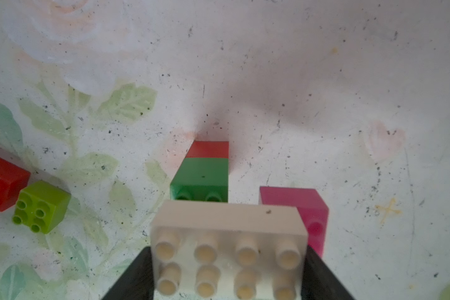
I need the length of the white lego brick at pixel (227, 249).
About 0.059 m
